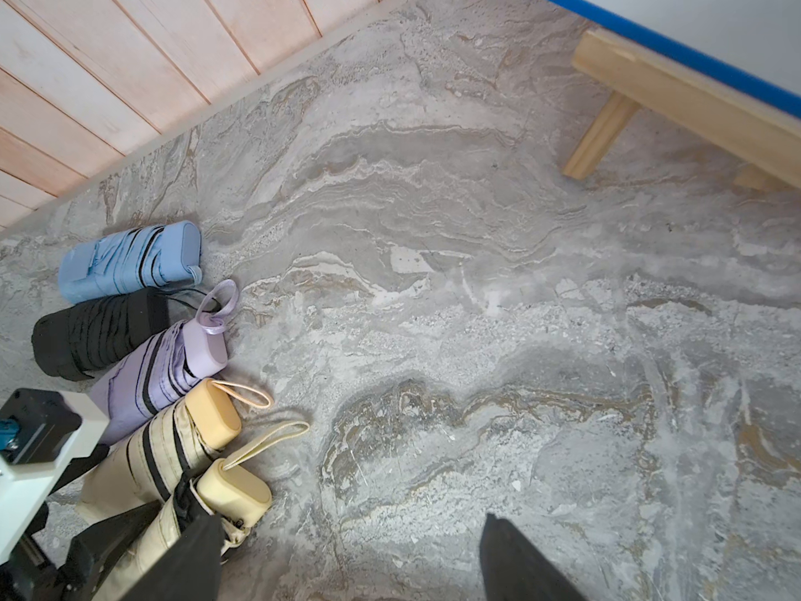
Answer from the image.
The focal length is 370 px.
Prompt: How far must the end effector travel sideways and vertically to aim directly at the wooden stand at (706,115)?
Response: Right: 15.0 cm, then up: 9.3 cm.

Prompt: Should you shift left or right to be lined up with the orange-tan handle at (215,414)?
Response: Left.

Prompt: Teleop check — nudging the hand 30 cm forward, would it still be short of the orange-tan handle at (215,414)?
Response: Nope.

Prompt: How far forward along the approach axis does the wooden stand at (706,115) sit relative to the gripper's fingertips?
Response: ~11.9 cm.

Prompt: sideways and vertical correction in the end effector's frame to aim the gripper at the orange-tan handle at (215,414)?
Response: Left: 11.6 cm, then down: 10.7 cm.

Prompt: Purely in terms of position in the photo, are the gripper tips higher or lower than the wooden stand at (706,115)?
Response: Lower.

